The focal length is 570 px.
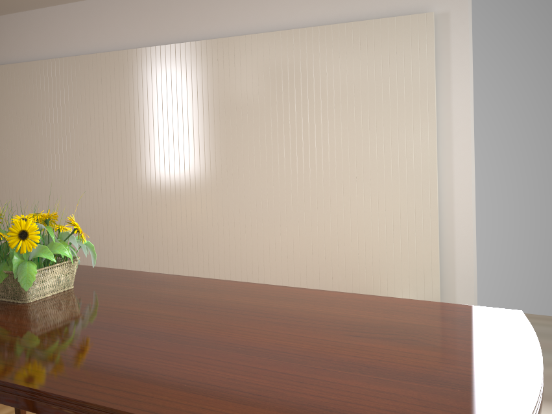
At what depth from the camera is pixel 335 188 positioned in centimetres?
410

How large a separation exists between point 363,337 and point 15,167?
17.2 feet

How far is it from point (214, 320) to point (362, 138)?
2.83 metres

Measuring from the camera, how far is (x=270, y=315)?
52.8 inches

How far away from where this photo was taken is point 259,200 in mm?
4400

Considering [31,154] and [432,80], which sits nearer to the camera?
[432,80]

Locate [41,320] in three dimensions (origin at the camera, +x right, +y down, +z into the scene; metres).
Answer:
(-0.54, 0.26, 1.36)

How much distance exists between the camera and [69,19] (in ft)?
17.0

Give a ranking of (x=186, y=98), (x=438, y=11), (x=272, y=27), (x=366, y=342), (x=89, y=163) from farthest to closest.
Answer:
(x=89, y=163)
(x=186, y=98)
(x=272, y=27)
(x=438, y=11)
(x=366, y=342)

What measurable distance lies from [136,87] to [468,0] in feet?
8.98

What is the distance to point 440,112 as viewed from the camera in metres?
3.76

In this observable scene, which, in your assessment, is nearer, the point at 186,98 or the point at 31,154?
the point at 186,98

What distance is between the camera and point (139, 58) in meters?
4.77

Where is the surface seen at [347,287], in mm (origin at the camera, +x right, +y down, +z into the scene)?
(509, 566, 4154)

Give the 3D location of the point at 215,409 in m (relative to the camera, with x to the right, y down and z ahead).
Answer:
(-0.09, 0.30, 0.90)

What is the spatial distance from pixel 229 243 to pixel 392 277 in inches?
51.7

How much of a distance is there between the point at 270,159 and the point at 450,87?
1.40 m

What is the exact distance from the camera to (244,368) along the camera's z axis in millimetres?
1051

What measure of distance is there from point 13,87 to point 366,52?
3568 mm

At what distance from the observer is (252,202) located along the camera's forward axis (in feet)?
14.5

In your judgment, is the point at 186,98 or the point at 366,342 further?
the point at 186,98

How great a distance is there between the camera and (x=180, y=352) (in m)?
1.14

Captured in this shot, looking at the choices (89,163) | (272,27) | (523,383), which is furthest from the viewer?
(89,163)
